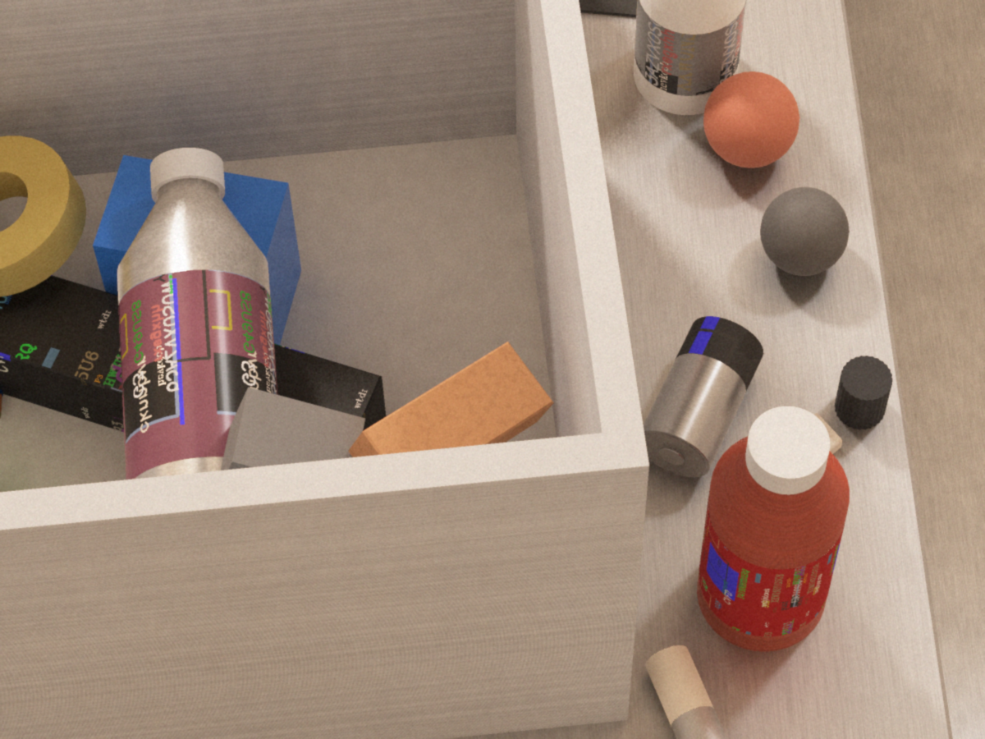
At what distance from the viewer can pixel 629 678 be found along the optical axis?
98.9cm

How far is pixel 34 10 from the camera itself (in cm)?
105.2

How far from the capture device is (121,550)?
0.85 meters

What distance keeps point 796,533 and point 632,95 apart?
295 mm

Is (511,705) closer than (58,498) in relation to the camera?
No

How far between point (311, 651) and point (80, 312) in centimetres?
21.7

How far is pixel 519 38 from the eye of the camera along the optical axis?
3.531 ft

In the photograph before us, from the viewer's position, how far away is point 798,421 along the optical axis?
943 mm

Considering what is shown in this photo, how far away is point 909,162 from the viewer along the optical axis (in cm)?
219.3

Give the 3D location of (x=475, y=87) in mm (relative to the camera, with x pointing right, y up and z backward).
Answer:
(-7, 124, -1130)

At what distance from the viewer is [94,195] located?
1151 millimetres

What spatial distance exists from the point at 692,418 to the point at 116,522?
0.31 meters

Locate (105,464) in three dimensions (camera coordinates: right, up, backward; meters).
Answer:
(-0.164, -0.040, -1.083)

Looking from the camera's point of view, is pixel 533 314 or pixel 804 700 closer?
pixel 804 700

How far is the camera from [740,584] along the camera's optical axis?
99.2 cm

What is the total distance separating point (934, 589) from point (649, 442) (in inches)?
38.53

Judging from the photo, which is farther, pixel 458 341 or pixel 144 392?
pixel 458 341
